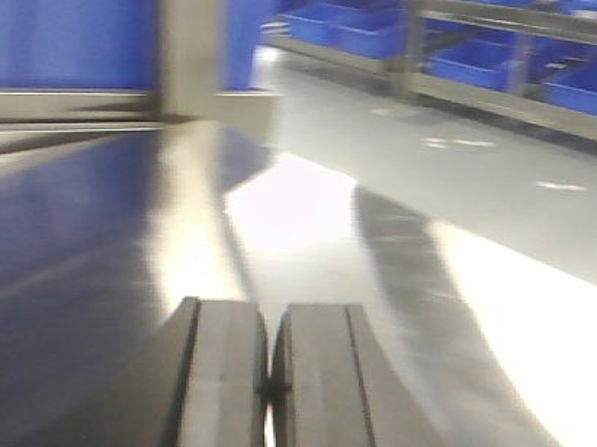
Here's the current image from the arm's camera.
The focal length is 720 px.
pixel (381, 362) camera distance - 0.10 m
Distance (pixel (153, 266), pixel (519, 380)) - 0.21 m
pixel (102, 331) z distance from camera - 0.36 m
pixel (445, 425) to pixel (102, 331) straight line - 0.17 m
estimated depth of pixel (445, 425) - 0.34 m
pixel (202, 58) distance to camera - 0.72 m
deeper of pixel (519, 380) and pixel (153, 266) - pixel (153, 266)
